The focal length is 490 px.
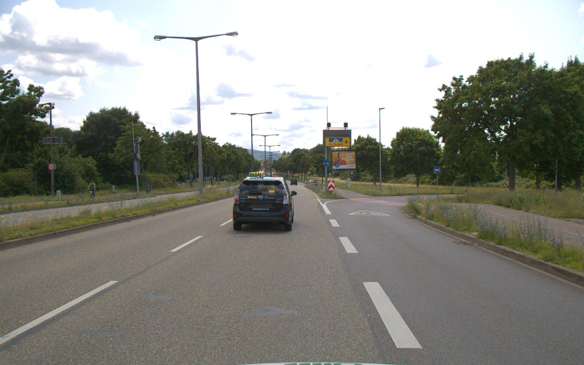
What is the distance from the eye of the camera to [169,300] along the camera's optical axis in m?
6.09

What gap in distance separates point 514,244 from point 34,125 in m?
45.3

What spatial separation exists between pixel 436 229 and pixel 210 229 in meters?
6.94

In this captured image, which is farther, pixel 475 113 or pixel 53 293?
pixel 475 113

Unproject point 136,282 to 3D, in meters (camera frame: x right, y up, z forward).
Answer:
(-2.22, -1.36, 7.07)

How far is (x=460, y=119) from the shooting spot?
162 ft

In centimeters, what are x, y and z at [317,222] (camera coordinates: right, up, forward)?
(87, -134, 1718)

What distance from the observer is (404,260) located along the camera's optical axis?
9.42 meters

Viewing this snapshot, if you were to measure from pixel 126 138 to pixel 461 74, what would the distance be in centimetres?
4127

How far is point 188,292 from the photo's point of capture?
6.48 meters

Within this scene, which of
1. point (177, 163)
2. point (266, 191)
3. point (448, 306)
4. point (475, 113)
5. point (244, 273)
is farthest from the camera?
point (177, 163)

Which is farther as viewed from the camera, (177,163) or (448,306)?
(177,163)

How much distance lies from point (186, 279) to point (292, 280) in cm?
157

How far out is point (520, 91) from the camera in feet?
138

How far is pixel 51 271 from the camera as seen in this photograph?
793 centimetres

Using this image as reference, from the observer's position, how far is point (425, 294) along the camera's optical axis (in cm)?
663

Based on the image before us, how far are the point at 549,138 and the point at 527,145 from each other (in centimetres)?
570

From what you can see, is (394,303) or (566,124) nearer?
(394,303)

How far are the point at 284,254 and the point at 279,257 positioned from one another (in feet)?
0.94

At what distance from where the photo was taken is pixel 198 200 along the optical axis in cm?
2883

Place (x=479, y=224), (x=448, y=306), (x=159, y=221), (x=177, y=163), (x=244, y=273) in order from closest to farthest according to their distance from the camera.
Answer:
(x=448, y=306) → (x=244, y=273) → (x=479, y=224) → (x=159, y=221) → (x=177, y=163)

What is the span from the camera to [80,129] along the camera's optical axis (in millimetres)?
75175

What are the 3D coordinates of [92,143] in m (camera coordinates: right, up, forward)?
(-29.68, 5.54, 73.93)
